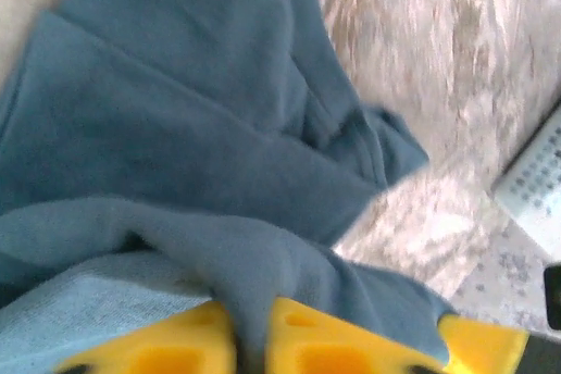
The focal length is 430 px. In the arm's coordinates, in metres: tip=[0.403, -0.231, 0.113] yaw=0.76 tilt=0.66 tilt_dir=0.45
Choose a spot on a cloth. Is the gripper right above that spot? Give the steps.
Cloth: at (137, 181)
Going straight down, the gripper lands at: (100, 144)
Offset right in the image ≈ 0.010 m
Offset up in the image ≈ -0.020 m
Image right, in the arm's axes = (cos(yaw), sin(yaw)) = (cos(0.76), sin(0.76)) = (0.725, 0.689)
Image up, in the arm's axes = (-sin(yaw), cos(yaw)) = (-0.689, 0.725)
Move = offset right * image right + offset up * image up = 0.010 * (0.725, 0.689) + (-0.020) * (-0.689, 0.725) = (0.021, -0.008) m
Target = tip + move = (0.403, -0.231) + (0.021, -0.008) = (0.424, -0.239) m
Distance to move = sqrt(0.021^2 + (-0.008)^2) = 0.022 m
Lined up (within 0.02 m)? 0.022 >= 0.02, so no
